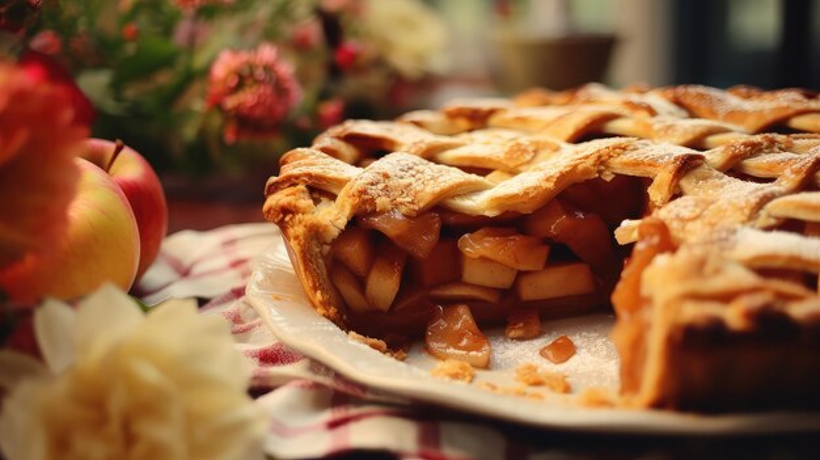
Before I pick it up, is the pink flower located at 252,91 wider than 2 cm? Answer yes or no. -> Yes.
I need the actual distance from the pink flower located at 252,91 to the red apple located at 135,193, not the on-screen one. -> 17.1 cm.
